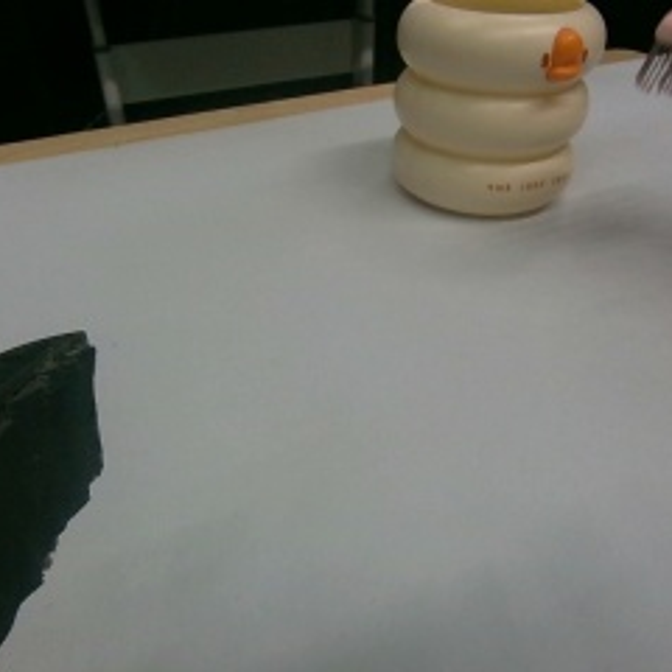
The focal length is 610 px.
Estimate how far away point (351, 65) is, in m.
1.85
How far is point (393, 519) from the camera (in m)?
0.18
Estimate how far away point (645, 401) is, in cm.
22.1
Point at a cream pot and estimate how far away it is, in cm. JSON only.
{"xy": [488, 105], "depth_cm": 29.1}
